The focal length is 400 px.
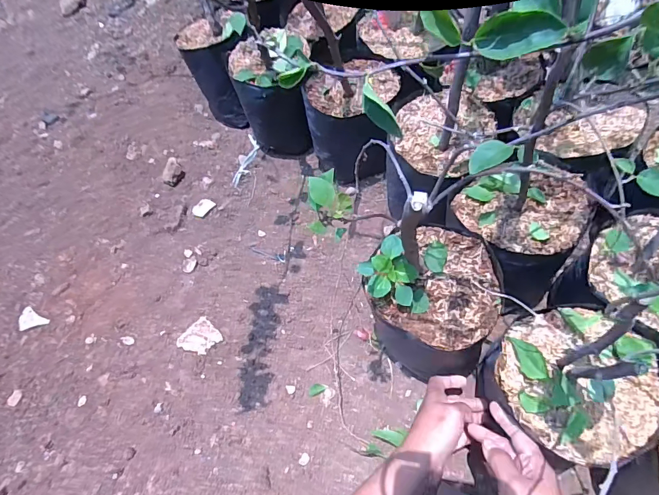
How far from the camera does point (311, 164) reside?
78.4 cm

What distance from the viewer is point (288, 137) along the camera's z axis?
74.9 cm

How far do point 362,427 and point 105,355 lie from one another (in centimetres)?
42.2

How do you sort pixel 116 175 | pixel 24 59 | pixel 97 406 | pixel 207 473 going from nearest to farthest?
pixel 207 473 → pixel 97 406 → pixel 116 175 → pixel 24 59

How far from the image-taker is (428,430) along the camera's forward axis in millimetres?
417

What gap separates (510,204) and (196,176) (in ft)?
1.92

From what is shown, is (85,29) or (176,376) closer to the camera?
(176,376)

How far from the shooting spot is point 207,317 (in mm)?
659

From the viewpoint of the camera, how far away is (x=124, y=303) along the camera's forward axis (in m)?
0.69

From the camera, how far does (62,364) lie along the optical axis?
650 millimetres

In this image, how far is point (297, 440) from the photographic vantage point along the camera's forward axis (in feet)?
1.80

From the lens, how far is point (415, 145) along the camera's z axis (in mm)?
576

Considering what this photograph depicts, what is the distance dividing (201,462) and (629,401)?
512 mm

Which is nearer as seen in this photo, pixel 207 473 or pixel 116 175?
pixel 207 473

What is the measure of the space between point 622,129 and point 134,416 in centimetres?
77.5

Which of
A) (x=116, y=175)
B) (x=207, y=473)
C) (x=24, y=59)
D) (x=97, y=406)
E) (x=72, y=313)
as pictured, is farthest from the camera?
(x=24, y=59)

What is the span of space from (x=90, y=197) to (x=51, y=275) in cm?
16.6

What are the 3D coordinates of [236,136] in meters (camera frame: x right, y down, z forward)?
(-0.195, -0.233, 0.843)

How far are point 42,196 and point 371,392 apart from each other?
74.4cm

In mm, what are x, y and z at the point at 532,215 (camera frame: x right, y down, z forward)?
(254, -40, 503)

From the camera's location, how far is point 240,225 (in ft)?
2.45

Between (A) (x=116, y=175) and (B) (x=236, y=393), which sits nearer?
(B) (x=236, y=393)

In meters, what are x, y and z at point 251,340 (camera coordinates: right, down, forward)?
(-0.122, 0.145, 0.630)
